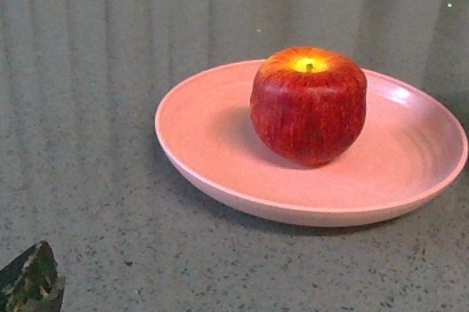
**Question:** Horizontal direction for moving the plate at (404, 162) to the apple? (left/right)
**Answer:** Left

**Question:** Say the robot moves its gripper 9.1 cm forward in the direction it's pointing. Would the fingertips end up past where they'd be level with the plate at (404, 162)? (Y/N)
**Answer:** N

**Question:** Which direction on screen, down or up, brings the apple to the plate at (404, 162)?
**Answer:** Down

